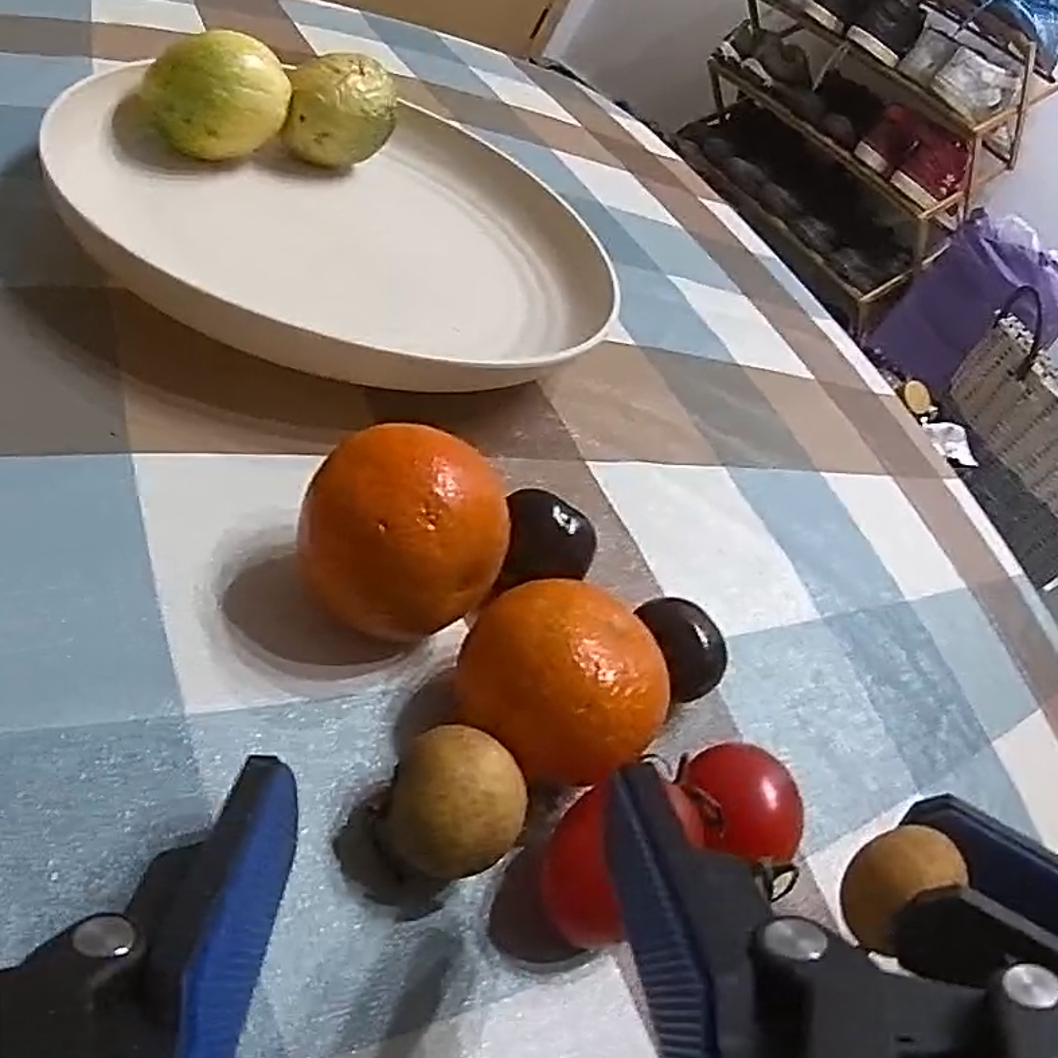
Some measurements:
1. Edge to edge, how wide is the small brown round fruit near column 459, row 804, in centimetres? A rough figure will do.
3 centimetres
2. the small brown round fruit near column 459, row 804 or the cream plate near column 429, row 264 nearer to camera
The small brown round fruit
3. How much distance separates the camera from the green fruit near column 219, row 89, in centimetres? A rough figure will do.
27 centimetres
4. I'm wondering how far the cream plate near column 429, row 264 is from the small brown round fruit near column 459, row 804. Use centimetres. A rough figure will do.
23 centimetres
